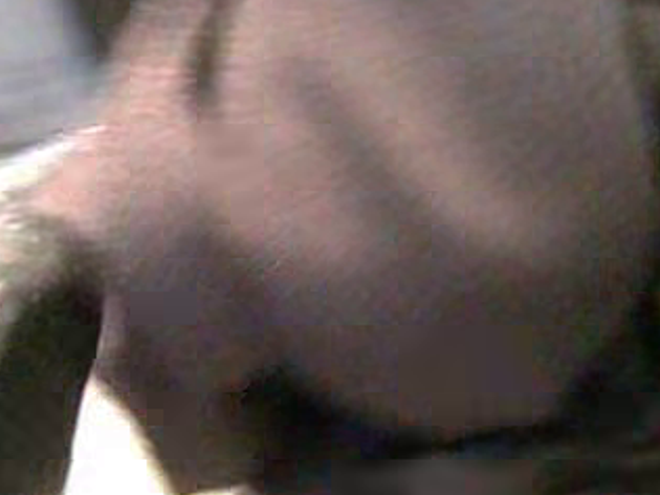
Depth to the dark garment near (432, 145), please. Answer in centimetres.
Somewhere near 8.6 centimetres.
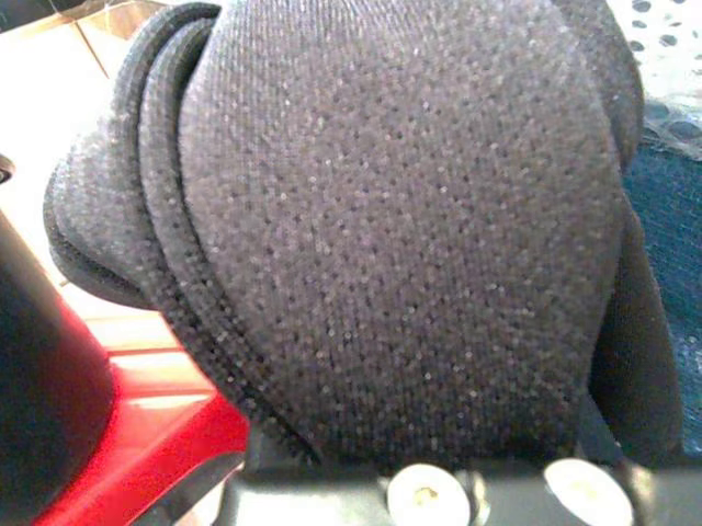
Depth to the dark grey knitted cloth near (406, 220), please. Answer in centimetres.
Somewhere near 5.3 centimetres.
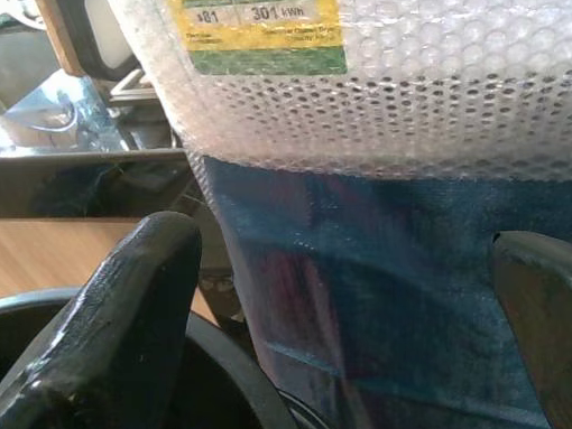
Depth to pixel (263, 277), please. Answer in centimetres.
Somewhere near 36.8 centimetres.
